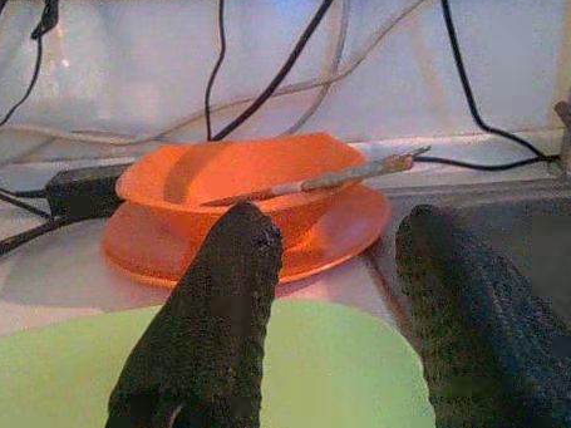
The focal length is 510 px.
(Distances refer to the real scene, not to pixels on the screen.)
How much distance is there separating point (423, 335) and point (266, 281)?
0.03 meters

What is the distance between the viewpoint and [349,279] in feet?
1.15

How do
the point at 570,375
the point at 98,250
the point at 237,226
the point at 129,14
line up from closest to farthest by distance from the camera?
1. the point at 570,375
2. the point at 237,226
3. the point at 98,250
4. the point at 129,14

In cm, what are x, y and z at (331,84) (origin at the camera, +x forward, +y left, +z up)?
(53.1, -4.9, 13.6)

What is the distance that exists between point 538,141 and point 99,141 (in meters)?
0.48

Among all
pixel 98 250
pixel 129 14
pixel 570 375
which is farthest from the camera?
pixel 129 14

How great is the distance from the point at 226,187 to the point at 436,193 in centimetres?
20.9

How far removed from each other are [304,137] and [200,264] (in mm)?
390

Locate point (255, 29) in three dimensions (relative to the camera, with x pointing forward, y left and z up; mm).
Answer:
(500, 30, 183)

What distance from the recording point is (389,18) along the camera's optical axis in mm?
496

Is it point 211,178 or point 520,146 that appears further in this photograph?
point 520,146

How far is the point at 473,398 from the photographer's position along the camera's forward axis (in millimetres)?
66

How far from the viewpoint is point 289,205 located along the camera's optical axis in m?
0.32

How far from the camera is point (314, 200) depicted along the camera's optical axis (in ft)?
1.08

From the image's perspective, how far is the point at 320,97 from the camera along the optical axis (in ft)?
1.70

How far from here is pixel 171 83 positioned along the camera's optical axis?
51.8 cm

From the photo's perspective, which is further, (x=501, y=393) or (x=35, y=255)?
(x=35, y=255)

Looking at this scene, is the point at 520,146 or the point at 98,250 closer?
the point at 98,250

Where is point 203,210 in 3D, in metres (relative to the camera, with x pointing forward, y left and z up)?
(0.319, 0.051, 0.002)

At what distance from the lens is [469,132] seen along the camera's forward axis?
56.8cm

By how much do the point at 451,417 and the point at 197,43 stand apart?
0.49 m

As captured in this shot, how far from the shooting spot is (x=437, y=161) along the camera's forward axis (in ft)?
1.83

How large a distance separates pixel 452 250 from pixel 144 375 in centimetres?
4.9
